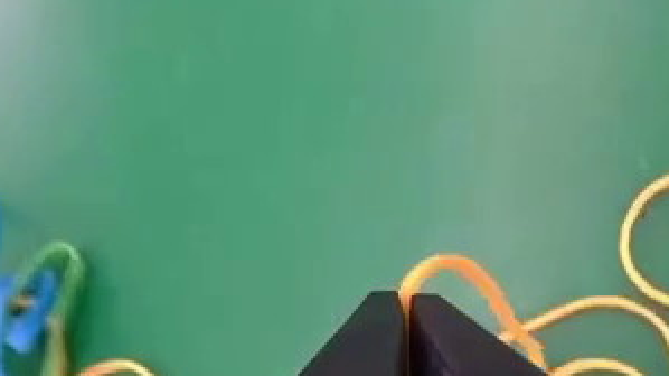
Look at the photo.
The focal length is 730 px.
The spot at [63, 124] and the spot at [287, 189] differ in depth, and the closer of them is the spot at [287, 189].
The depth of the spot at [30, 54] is 28cm.
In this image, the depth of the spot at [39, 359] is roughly 22cm.
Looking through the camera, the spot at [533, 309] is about 18cm away.
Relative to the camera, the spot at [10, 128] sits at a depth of 27cm.
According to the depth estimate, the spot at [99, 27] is 27cm from the camera.
